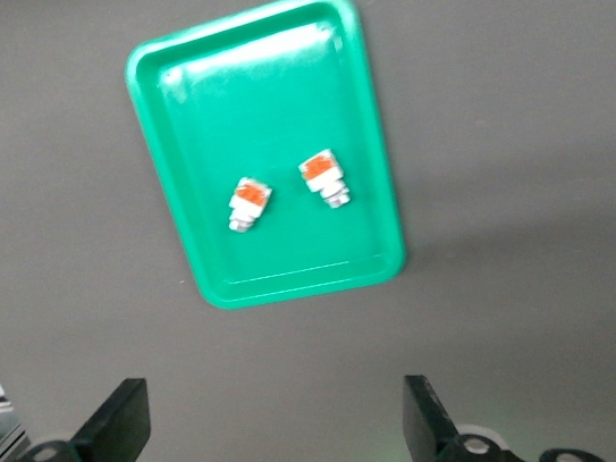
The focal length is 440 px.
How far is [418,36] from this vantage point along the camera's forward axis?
475mm

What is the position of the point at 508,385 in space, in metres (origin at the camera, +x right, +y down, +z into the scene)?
(0.274, 0.211, 0.594)

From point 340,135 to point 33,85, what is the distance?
38.7 cm

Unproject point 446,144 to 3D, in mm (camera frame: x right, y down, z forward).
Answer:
(159, -99, 506)

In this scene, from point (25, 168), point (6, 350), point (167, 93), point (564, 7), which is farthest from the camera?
point (6, 350)

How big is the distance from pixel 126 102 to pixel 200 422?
0.48 m

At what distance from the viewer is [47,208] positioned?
59.4 cm

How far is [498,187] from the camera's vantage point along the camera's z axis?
51.4 centimetres

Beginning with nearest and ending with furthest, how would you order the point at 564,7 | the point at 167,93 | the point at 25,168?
the point at 564,7, the point at 167,93, the point at 25,168

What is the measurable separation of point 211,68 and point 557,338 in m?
0.55

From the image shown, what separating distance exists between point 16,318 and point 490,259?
687mm

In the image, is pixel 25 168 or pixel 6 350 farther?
pixel 6 350

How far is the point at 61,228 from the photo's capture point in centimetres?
60.1

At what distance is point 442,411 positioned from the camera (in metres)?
0.12

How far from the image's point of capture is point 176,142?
0.54 meters

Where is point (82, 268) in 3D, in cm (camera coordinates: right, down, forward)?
(-32.0, 5.3, 61.7)

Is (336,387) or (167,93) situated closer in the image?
(167,93)

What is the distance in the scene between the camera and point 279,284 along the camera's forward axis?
1.873 feet

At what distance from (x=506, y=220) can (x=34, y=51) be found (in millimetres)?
603

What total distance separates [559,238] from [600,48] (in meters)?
0.21

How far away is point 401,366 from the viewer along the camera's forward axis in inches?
23.79

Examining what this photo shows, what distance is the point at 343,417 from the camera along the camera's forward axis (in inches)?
25.34

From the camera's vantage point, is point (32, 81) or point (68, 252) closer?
point (32, 81)
